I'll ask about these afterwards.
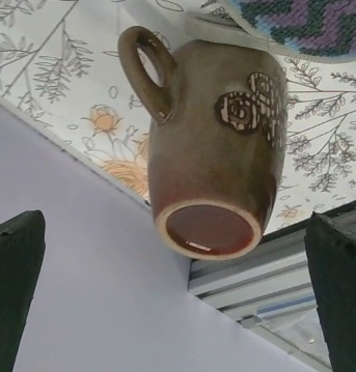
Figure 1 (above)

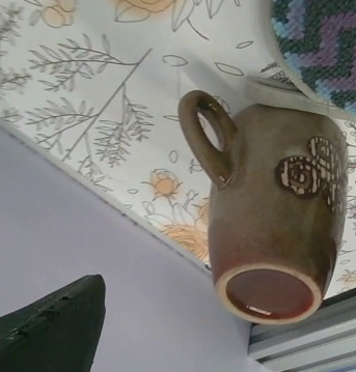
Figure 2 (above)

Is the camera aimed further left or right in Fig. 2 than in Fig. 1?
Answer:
left
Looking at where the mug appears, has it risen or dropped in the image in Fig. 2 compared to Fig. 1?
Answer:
dropped
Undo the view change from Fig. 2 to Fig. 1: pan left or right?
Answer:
left
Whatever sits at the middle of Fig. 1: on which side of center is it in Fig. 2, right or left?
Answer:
right
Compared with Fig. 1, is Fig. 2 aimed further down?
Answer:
no
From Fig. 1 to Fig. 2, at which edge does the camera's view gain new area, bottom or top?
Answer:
top
